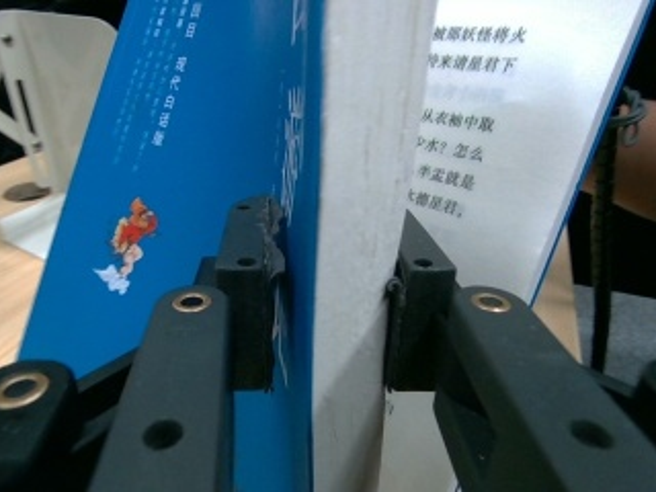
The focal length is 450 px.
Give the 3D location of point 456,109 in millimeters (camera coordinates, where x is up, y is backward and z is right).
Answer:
(50, -168, 47)

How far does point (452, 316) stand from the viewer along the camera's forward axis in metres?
0.08

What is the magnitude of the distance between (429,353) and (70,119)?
409mm

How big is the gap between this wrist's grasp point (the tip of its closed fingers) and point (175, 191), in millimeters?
94

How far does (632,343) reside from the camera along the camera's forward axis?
4.389 feet

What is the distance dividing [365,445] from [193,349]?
49 mm

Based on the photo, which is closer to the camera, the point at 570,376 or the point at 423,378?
the point at 570,376

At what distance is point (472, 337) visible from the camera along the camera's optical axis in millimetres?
68

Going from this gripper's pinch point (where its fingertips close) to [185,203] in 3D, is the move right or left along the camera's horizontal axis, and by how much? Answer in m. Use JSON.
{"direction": "left", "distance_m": 0.057}

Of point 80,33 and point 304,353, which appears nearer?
point 304,353

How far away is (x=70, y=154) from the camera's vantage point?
0.40 m

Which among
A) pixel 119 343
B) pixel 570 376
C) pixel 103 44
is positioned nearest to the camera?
pixel 570 376

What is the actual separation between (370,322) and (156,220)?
0.12 metres

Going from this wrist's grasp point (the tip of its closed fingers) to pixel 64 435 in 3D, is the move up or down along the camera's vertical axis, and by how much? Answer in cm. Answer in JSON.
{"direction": "down", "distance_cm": 1.8}

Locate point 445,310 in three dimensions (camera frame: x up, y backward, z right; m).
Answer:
(-0.012, -0.084, 0.021)

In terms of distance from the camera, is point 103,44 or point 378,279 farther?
point 103,44

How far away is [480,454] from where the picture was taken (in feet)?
0.23

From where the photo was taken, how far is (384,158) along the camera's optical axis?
0.256ft

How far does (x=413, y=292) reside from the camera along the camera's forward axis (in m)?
0.08

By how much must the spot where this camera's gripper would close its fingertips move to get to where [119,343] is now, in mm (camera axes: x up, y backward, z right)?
(-33, -59, -84)

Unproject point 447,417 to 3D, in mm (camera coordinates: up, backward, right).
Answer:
(-30, -79, 20)

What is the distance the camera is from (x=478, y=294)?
8.0cm

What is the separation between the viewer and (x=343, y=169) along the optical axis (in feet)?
0.25

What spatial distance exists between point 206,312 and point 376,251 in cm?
3.2

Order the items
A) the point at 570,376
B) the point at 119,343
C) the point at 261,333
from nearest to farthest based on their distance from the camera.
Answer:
the point at 570,376, the point at 261,333, the point at 119,343

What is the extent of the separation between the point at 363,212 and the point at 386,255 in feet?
0.03

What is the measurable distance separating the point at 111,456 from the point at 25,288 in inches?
13.21
